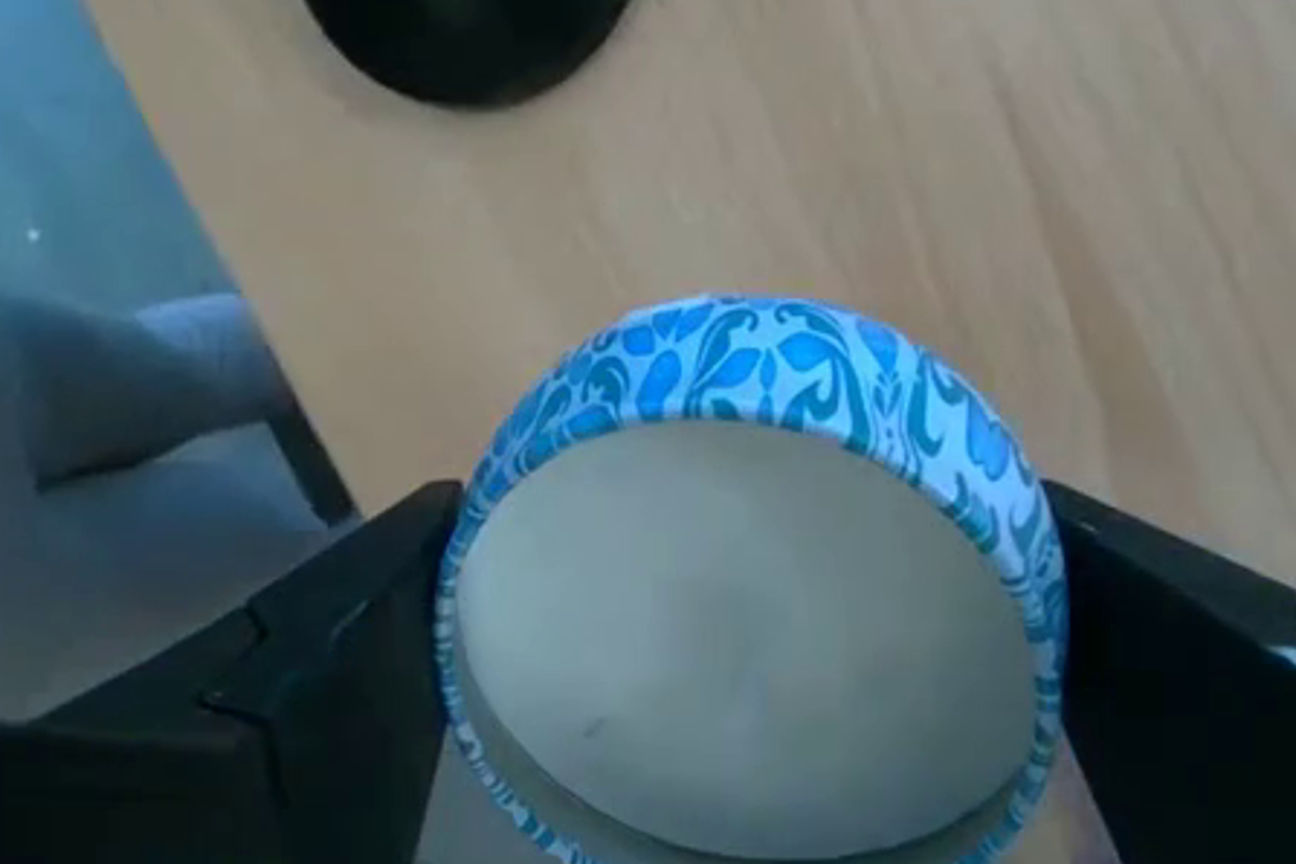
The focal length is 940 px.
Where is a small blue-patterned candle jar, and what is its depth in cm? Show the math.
Location: (752, 627)
Edges: (439, 585), (1062, 585)
Size in pixels = 1062 - 439 = 623 px
Actual size ≈ 5.7 cm
Depth = focal length · actual size / size in pixels = 940 · 5.7 / 623 = 8.6 cm
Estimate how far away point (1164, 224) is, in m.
0.13
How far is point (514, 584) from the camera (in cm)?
9.1
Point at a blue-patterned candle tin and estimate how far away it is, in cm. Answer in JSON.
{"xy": [790, 366], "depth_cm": 7.8}
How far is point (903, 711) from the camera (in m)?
0.09
